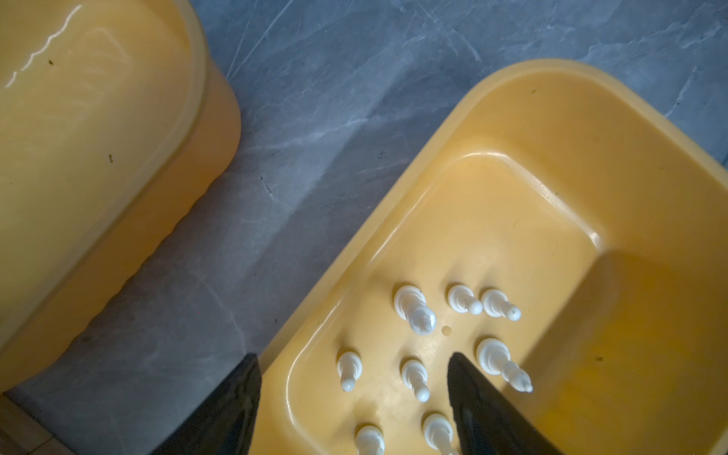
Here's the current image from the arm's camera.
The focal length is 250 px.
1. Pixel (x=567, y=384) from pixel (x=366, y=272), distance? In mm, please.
~134 millimetres.
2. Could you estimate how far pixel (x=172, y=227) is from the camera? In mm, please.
~160 millimetres.
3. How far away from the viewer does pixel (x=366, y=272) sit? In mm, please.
~165 millimetres.
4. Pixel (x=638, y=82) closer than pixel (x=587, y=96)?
No.
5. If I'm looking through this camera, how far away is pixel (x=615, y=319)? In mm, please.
~152 millimetres.
